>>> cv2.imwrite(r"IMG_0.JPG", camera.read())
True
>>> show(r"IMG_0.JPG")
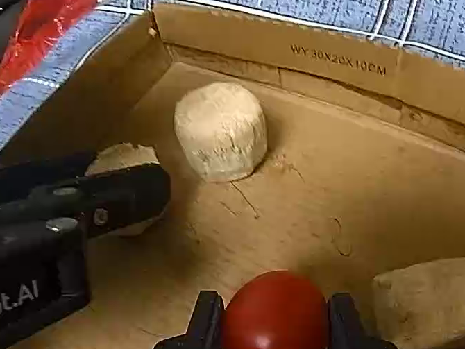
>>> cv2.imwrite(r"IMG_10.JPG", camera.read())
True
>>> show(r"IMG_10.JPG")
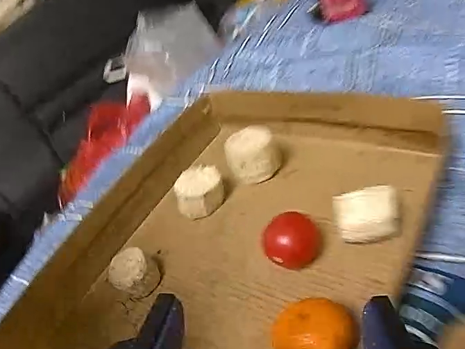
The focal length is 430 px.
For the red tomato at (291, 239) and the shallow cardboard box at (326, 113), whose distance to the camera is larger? The shallow cardboard box
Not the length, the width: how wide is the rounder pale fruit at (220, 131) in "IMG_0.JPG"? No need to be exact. About 3 centimeters
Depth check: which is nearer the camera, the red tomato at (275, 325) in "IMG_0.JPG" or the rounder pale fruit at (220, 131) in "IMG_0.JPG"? The red tomato
